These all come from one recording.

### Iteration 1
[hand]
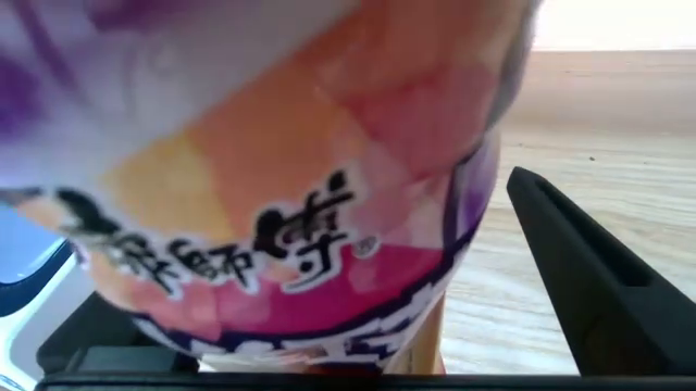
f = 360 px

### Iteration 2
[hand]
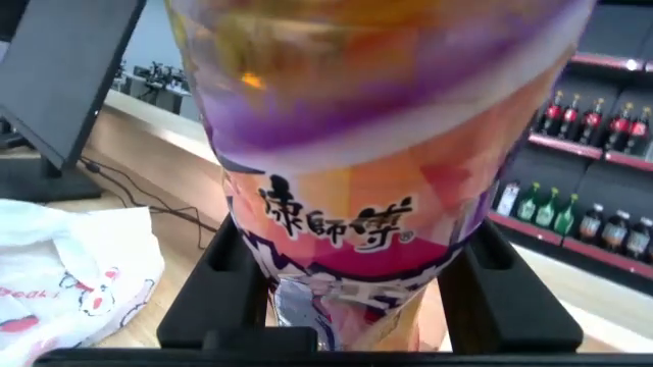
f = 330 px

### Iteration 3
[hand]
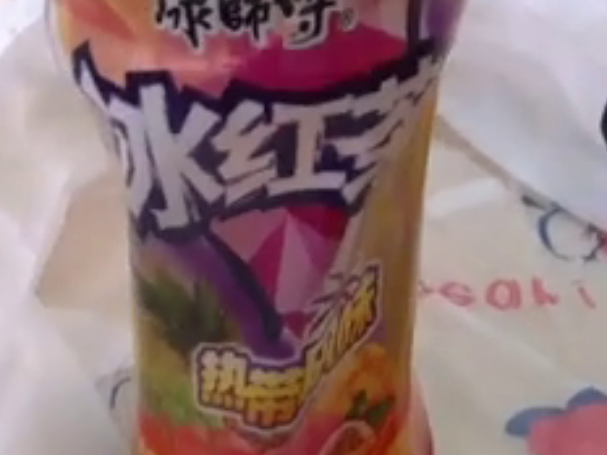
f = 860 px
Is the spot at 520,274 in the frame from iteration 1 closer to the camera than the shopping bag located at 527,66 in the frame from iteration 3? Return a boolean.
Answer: true
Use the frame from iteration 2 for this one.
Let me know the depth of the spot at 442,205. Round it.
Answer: 6 cm
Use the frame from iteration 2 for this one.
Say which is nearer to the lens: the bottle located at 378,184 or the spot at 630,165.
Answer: the bottle located at 378,184
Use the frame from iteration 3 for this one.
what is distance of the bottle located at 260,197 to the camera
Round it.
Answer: 11 cm
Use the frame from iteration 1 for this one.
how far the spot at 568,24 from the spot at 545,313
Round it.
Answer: 26 cm
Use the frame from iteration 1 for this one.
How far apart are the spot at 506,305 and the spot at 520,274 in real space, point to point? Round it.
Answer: 2 cm
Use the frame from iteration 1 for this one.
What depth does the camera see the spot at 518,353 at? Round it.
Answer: 14 cm
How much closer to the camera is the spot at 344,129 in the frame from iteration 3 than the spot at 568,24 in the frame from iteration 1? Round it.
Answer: 18 cm
